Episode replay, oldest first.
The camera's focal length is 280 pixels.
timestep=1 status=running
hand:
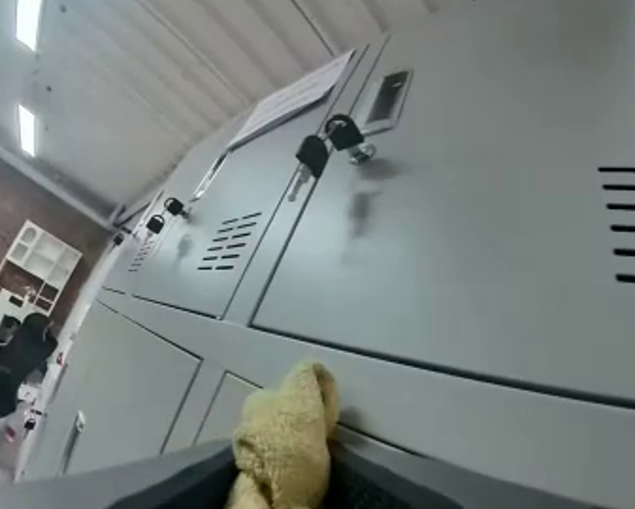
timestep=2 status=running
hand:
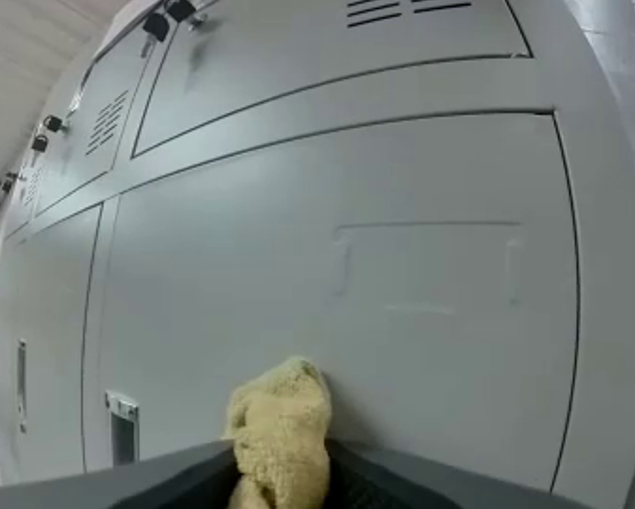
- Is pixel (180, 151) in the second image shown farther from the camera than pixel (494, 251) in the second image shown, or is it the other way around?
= pixel (180, 151) in the second image shown
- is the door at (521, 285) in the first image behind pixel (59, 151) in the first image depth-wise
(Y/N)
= N.
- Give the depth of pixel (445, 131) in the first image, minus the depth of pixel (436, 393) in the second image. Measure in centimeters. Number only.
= 8.8
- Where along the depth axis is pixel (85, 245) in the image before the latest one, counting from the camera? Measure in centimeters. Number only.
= 362.0
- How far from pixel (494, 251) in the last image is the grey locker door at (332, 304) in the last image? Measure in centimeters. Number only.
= 6.0
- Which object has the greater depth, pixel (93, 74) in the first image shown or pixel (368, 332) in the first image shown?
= pixel (93, 74) in the first image shown
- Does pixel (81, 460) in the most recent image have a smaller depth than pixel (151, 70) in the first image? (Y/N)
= Y.
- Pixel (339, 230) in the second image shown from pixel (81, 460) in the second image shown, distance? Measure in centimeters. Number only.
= 27.4
